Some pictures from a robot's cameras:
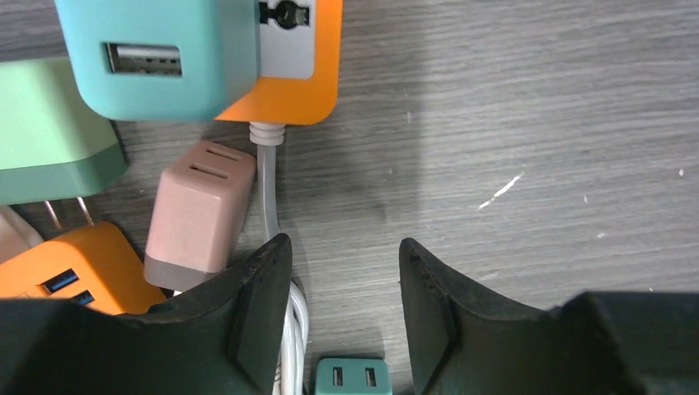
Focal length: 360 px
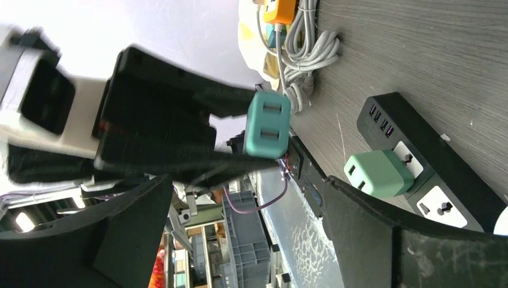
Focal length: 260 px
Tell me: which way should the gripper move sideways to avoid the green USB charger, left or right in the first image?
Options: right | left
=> right
